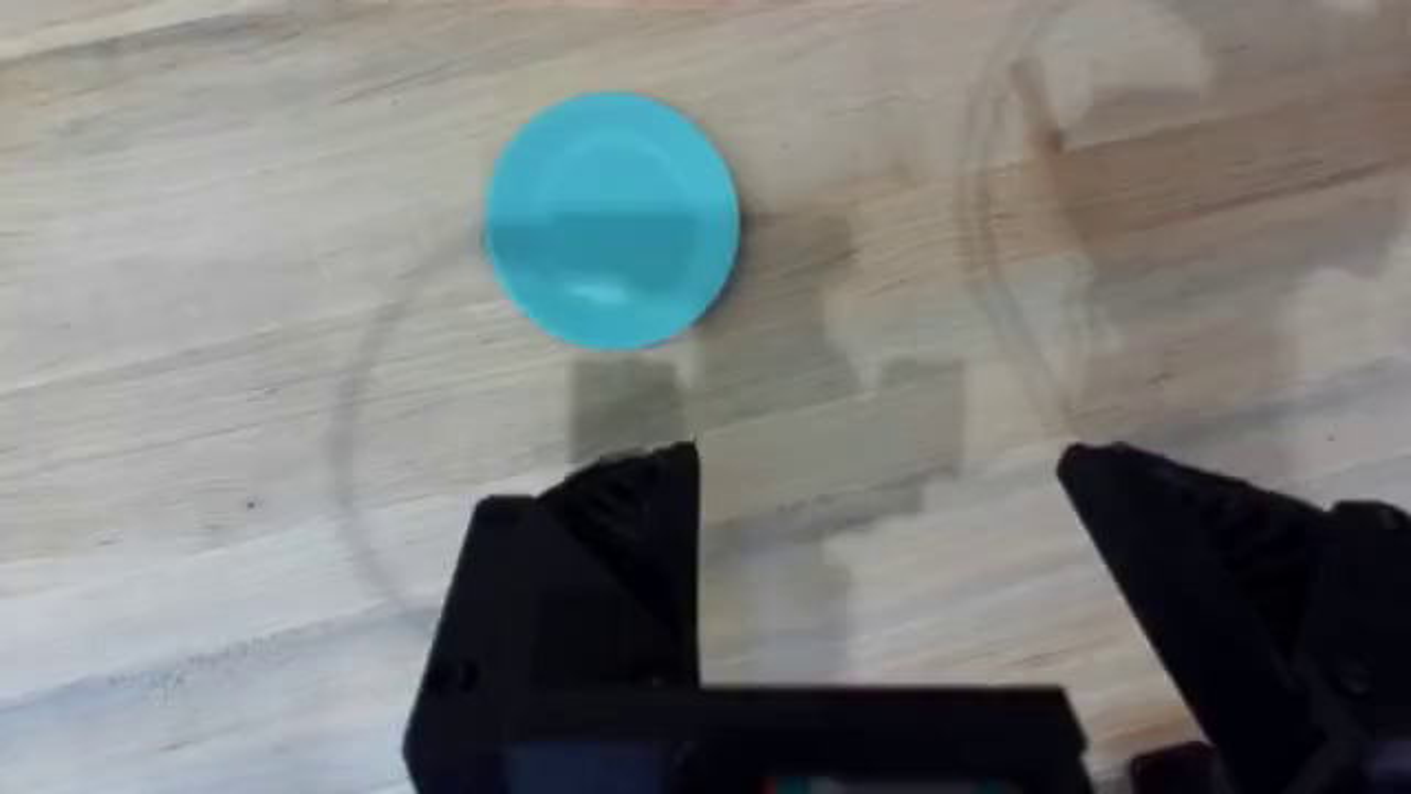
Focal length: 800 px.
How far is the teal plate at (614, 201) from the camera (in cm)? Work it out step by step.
Physical span ~ 11.4 cm
Edges: (612, 93), (612, 347)
Span in pixels = 347 - 93 = 254 px
Distance = focal length * physical span / span in pixels = 800 * 11.4 / 254 = 35.9 cm
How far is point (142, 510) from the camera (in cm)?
37.4
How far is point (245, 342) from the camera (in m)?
0.369
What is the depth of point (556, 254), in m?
0.371
